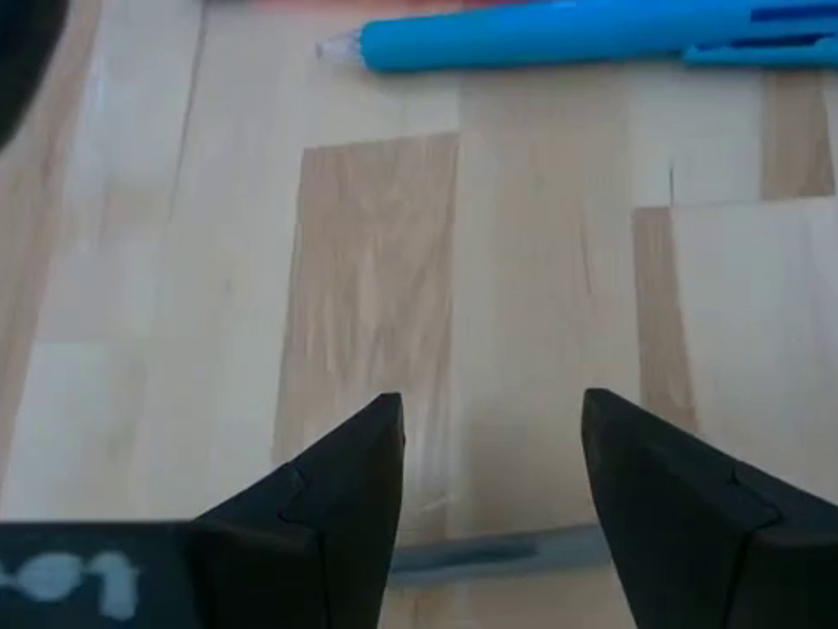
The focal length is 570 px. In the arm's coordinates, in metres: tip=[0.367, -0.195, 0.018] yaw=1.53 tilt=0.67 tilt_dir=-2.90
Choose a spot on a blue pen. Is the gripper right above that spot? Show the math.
Blue pen: at (770, 34)
Spot straight below the gripper: (512, 430)
Offset right in the image ≈ 0.064 m
Offset up in the image ≈ 0.087 m
Image right, in the arm's axes = (cos(yaw), sin(yaw)) = (cos(1.53), sin(1.53)) = (0.041, 0.999)
Image up, in the arm's axes = (-sin(yaw), cos(yaw)) = (-0.999, 0.041)
Move = offset right · image right + offset up · image up = 0.064 · (0.041, 0.999) + 0.087 · (-0.999, 0.041) = (-0.084, 0.068) m
Target = tip + move = (0.367, -0.195) + (-0.084, 0.068) = (0.283, -0.127) m
Length of the move = √((-0.084)² + 0.068²) = 0.108 m
Lined up (within 0.02 m)? 0.108 ≥ 0.02, so no
